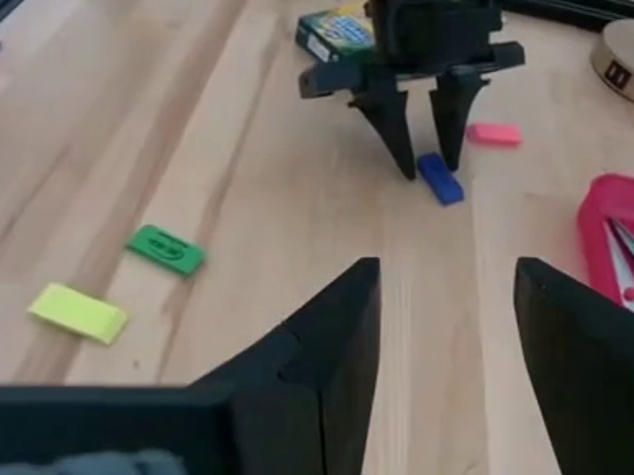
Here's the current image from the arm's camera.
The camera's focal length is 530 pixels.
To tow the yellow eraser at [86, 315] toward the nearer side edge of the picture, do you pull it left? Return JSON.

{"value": "yes"}

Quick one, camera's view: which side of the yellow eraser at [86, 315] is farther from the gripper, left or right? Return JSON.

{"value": "left"}

